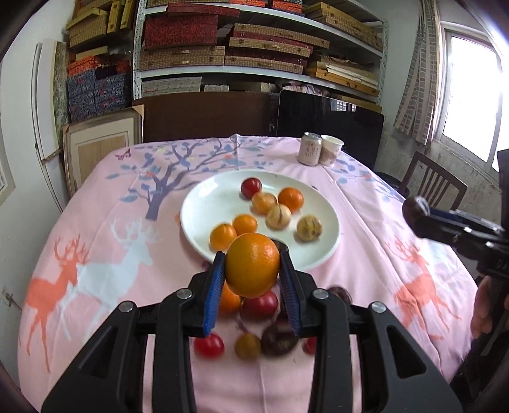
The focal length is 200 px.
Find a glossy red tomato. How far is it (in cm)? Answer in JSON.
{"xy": [251, 185], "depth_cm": 35.8}
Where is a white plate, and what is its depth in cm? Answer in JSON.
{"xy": [216, 199], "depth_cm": 35.8}
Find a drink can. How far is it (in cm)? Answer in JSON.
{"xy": [310, 149], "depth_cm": 53.1}
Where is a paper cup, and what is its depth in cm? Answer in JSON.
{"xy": [331, 145], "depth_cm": 52.6}
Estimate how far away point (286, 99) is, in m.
1.085
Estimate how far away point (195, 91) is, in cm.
102.2
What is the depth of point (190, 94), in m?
1.021
